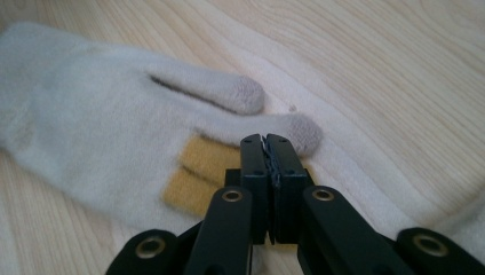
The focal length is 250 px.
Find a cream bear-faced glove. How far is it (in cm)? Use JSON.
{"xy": [108, 105], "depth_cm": 10.0}
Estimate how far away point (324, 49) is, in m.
0.15
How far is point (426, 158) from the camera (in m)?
0.12
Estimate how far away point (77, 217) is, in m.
0.12
